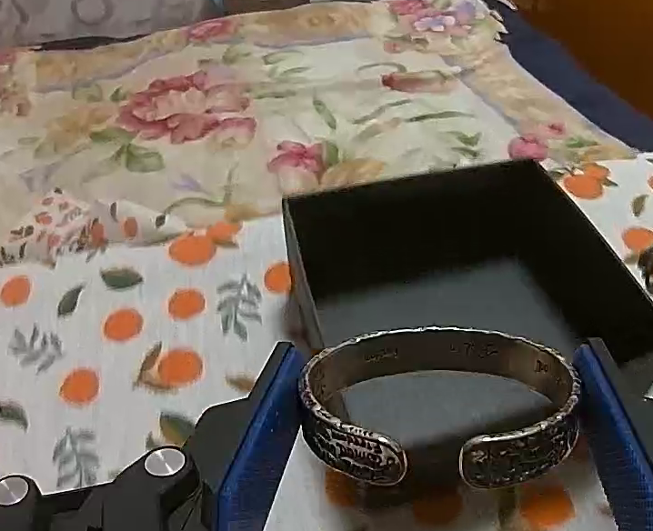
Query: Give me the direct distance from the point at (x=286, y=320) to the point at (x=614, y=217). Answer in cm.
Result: 20.7 cm
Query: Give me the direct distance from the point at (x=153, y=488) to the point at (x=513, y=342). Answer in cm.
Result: 9.1 cm
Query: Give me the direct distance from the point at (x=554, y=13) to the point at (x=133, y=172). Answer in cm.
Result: 163.6 cm
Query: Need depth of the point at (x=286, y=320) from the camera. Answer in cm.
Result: 27.2 cm
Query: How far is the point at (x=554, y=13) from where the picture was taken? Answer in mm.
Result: 1761 mm
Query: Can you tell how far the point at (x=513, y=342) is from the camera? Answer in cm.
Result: 13.1 cm
